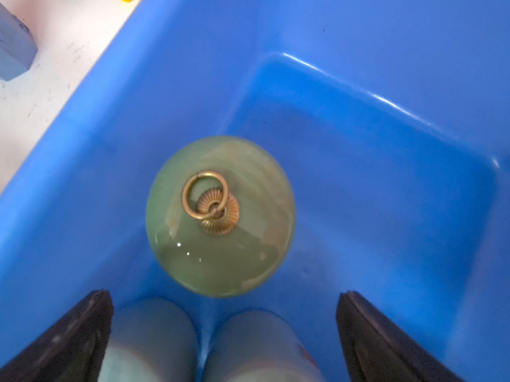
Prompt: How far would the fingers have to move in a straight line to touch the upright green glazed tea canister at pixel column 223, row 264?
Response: approx 2.3 centimeters

